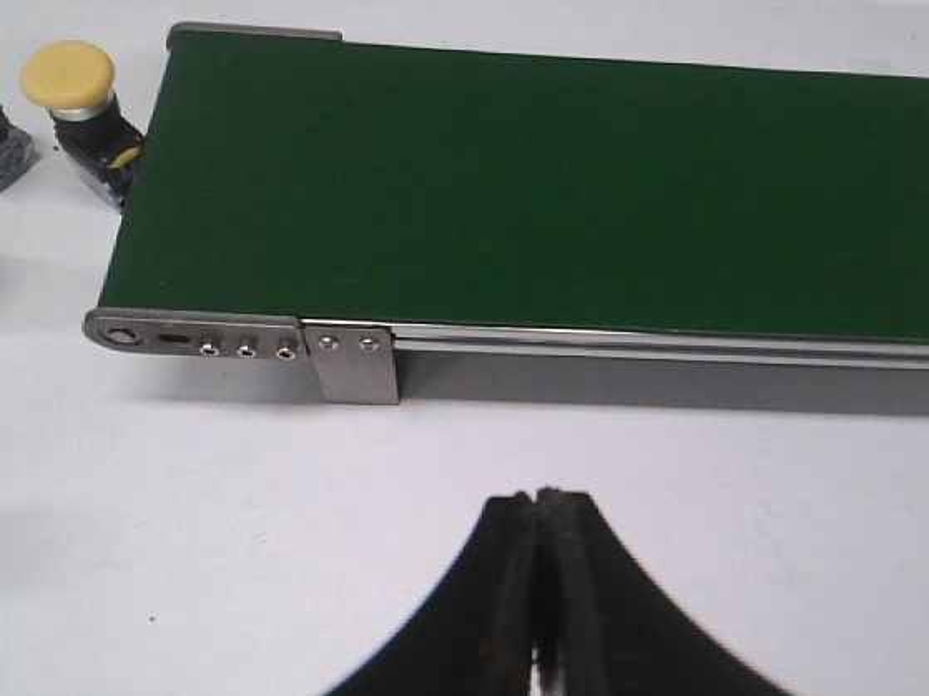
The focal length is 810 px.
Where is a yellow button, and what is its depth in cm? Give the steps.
Position in the image: (68, 75)
Opposite edges: (22, 75), (113, 75)
Size in the image = 113 − 22 = 91 px
True size ≈ 3.7 cm
Distance from the camera = focal length × true size ÷ size in the image = 810 × 3.7 ÷ 91 = 32.9 cm
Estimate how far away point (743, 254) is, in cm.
34.5
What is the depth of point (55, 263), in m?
0.394
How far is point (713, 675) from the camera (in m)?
0.072
